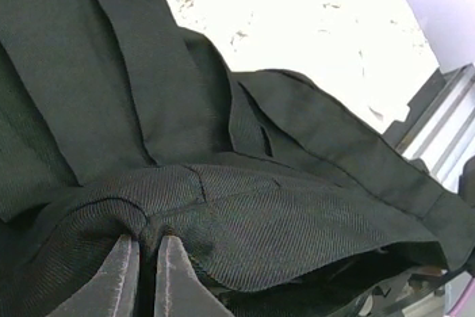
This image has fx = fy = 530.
<question>With 0.1m more along my pointing direction, would I still be short of the black cloth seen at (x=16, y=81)?</question>
<answer>yes</answer>
<question>My fingers vs the black cloth: how far apart, left to right? I need it in m. Roughly is fine.</question>
<answer>left by 0.08m</answer>
